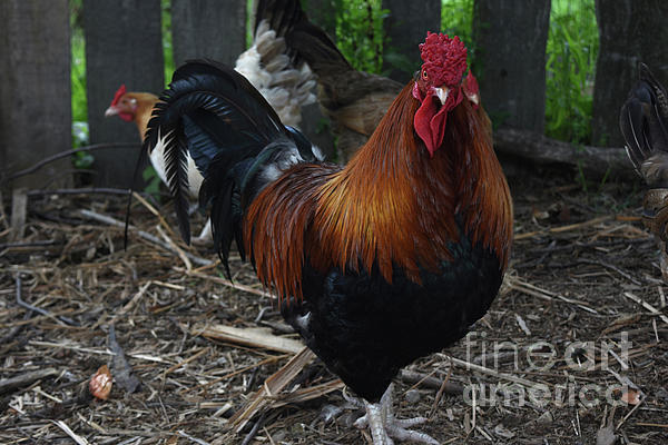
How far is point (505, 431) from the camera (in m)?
2.88
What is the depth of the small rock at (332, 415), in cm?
315.4
